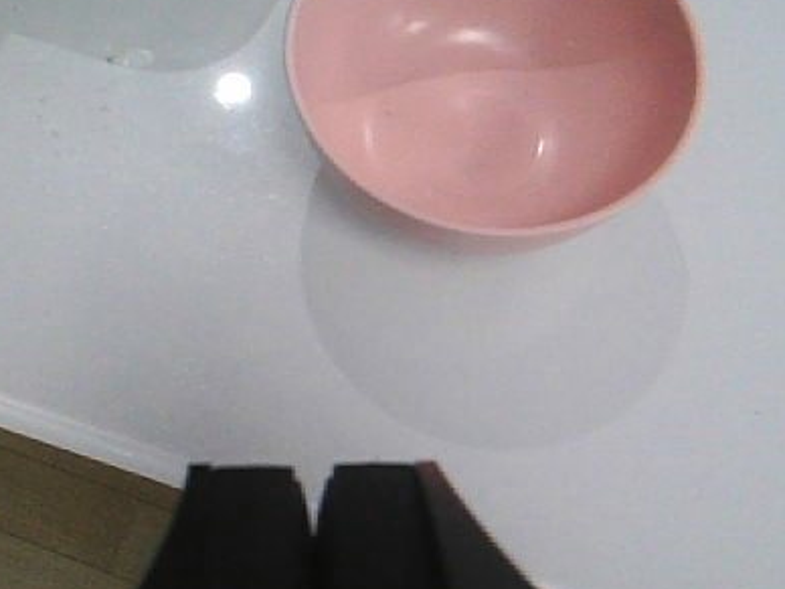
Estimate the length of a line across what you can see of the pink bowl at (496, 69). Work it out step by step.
Actual size ≈ 13.3 cm
Opposite edges: (288, 62), (699, 62)
Size in pixels = 699 − 288 = 411 px
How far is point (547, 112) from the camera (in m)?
0.369
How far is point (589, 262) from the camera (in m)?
0.361
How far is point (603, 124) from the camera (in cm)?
35.2
